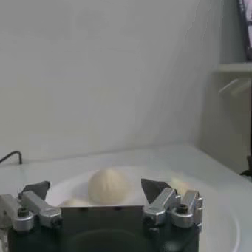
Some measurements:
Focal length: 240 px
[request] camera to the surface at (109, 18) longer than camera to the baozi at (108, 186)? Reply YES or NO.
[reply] YES
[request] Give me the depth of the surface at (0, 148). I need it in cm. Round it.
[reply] 65
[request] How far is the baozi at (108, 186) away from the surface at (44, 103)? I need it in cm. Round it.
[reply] 33
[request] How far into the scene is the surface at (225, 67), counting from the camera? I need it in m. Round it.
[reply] 0.68
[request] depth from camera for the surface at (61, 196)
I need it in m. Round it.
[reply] 0.45
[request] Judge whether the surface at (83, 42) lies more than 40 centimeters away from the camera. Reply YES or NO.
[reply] YES
